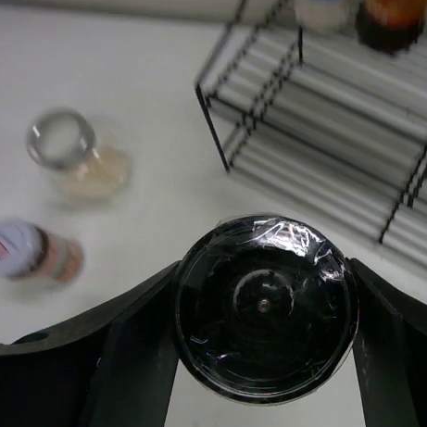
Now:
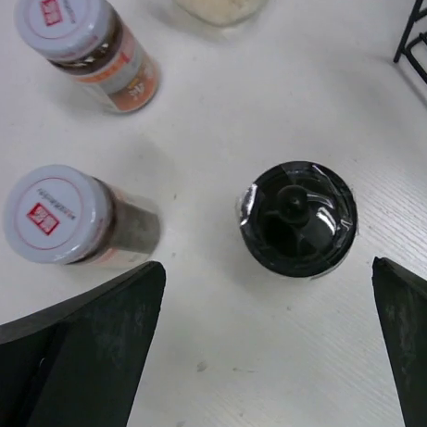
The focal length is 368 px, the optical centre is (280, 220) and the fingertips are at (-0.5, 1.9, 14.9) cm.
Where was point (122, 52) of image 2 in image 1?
[52, 248]
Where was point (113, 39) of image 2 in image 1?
[44, 244]
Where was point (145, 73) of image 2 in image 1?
[71, 252]
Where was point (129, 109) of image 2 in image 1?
[70, 280]
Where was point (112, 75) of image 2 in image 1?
[52, 265]
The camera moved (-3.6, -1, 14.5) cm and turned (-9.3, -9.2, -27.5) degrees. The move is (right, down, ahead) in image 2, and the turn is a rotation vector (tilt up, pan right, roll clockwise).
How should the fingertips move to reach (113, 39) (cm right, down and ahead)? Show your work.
Same point in image 1: (44, 244)
Lens distortion: small
Corrected for the turn = (44, 244) rotated by (9.3, 9.2, 27.5) degrees = (142, 95)
Shift in y = 95 - 39 = 56 px
Pixels from centre = 95 - 220 = -125 px
Depth = (focal length × move down - pixels from centre × move ahead) / shift = (368 × (-1) - (-125) × 14.5) / 56 = (-368 - (-1812.5)) / 56 = 1444.5 / 56 = 25.8 cm
Right of the camera ≈ -11.9 cm
Down from the camera ≈ -12.8 cm
From the fingertips = (right, down, depth) - fingertips = (-11.9, -12.8, 25.8) - (-0.5, 1.9, 14.9) = (-11.4, -14.7, 10.9) cm
If I closed now, would that point be between the fingertips? no
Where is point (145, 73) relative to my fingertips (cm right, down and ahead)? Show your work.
Same point in image 1: (71, 252)
Lens distortion: small
Corrected for the turn = (71, 252) rotated by (9.3, 9.2, 27.5) degrees = (160, 113)
Shift in y = 113 - 73 = 40 px
Pixels from centre = 113 - 220 = -107 px
Depth = (focal length × move down - pixels from centre × move ahead) / shift = (368 × (-1) - (-107) × 14.5) / 40 = (-368 - (-1551.5)) / 40 = 1183.5 / 40 = 29.6 cm
Right of the camera = (x - centre x) × depth / focal length = (145 - 280) × 29.6 / 368 = -10.9 cm
Down from the camera = (y - centre y) × depth / focal length = (73 - 220) × 29.6 / 368 = -11.8 cm
From the fingertips = (right, down, depth) - fingertips = (-10.9, -11.8, 29.6) - (-0.5, 1.9, 14.9) = (-10.4, -13.7, 14.7) cm
If I closed now, would that point be between the fingertips? no
